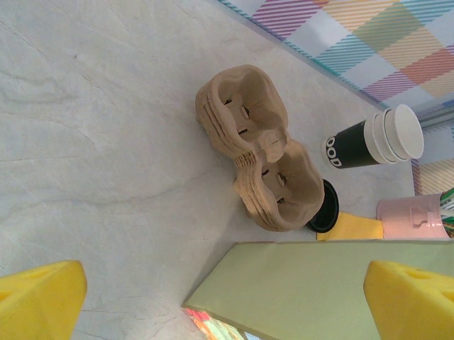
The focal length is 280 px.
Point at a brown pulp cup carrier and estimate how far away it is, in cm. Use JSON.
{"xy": [242, 112], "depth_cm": 38.6}
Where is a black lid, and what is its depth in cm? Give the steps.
Location: (323, 221)
Edge pixels: (318, 232), (334, 189)
Apparent span = √((334 - 318)² + (232 - 189)²) = 46 px
Actual span ≈ 8.0 cm
Distance = focal length × actual span / apparent span = 280 × 8.0 / 46 = 48.7 cm
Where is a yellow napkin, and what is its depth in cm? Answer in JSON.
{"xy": [350, 227], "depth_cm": 52.4}
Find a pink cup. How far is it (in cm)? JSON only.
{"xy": [408, 217], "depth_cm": 53.5}
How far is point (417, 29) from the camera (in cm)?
51.6
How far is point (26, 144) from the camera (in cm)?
27.4
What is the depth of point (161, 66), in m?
0.377
